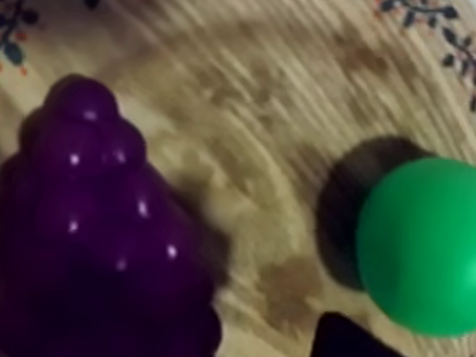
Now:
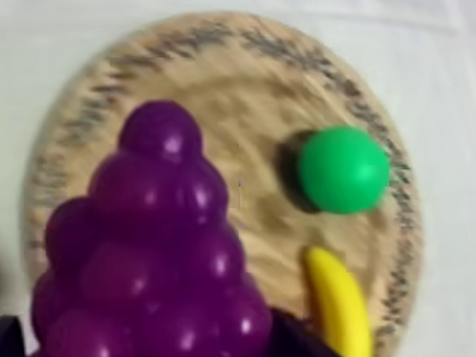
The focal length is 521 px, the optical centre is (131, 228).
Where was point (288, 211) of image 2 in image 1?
[321, 286]
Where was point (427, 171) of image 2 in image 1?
out of view
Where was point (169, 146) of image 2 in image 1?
moved
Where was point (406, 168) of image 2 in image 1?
out of view
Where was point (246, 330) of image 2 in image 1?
on the gripper
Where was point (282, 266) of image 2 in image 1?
out of view
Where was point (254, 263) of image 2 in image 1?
out of view
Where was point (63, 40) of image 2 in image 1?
out of view
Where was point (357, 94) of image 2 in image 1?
out of view
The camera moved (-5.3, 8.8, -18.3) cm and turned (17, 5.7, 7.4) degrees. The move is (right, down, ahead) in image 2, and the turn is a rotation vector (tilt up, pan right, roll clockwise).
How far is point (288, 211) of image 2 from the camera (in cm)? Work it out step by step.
In image 1: (321, 286)
Lens distortion: too large to triangulate
Estimated depth ≈ 37.8 cm
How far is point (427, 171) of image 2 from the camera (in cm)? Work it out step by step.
In image 1: out of view, so can't triangulate
Estimated depth ≈ 42.9 cm
